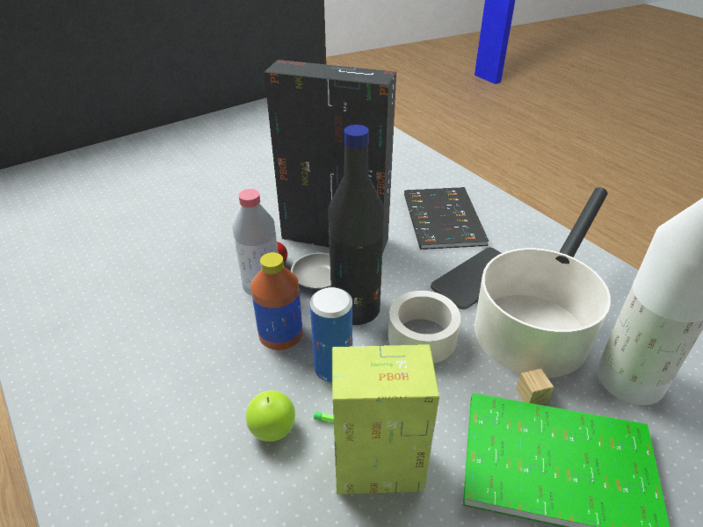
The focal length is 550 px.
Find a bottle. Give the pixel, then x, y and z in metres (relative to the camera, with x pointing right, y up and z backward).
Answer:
(357, 230), at (0.007, 0.043, -0.720)

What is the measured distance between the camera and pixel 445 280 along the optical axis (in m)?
0.90

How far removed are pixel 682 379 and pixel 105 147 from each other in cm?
121.7

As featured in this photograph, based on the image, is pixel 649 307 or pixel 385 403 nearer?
pixel 385 403

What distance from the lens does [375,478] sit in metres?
0.61

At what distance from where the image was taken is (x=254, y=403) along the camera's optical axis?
66.3cm

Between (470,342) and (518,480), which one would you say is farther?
(470,342)

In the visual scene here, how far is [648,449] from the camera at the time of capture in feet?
2.15

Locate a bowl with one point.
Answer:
(313, 270)

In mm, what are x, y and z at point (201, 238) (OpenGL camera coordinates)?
(-272, 45, -1001)

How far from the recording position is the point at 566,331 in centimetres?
69.3

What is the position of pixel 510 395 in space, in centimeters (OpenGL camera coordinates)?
(21.2, -17.6, -73.4)

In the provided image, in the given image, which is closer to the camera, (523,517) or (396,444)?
(396,444)

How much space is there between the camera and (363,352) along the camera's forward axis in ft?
1.83

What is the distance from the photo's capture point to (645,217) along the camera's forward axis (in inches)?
89.96

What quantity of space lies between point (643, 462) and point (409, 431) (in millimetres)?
302

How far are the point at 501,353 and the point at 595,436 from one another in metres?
0.15

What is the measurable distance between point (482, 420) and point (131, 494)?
425 millimetres

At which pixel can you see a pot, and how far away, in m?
[544,304], 0.861 m

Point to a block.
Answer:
(534, 387)

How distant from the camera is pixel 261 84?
1.45 meters
